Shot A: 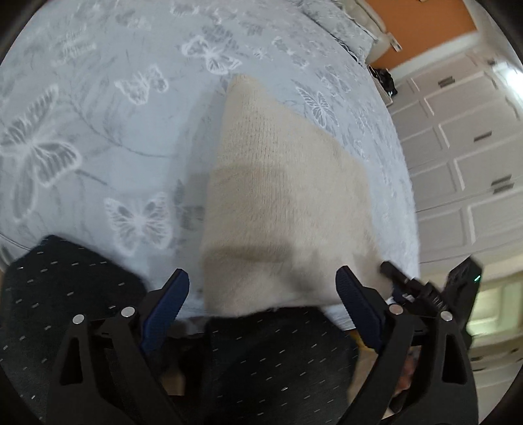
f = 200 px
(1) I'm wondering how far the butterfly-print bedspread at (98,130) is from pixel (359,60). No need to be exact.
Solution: My estimate is 1646 mm.
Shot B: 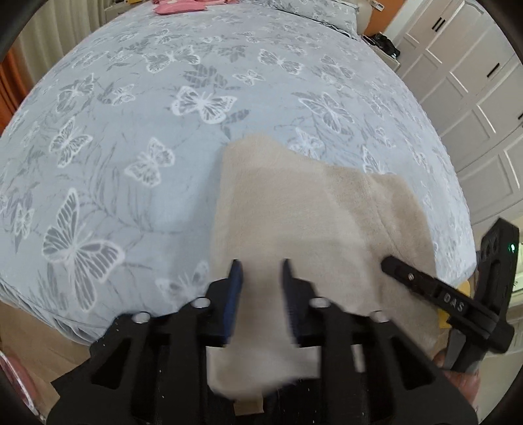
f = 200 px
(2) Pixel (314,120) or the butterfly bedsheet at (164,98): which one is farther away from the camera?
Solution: Pixel (314,120).
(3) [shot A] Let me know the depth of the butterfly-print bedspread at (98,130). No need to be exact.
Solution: About 147 mm.
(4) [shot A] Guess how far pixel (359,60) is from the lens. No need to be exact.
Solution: Estimated at 1039 mm.
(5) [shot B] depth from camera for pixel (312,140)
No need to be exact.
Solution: About 332 mm from the camera.
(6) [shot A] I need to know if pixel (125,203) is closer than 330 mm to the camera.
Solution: Yep.
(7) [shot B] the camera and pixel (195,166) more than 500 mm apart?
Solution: Nope.
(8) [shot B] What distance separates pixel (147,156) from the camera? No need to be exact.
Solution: That's 245 mm.
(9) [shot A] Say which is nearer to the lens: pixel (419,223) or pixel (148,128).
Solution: It's pixel (148,128).
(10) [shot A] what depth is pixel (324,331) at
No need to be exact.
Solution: It's roughly 185 mm from the lens.
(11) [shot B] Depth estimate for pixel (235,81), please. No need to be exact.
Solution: Its depth is about 349 mm.
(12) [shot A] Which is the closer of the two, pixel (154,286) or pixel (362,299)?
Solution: Should be pixel (362,299).
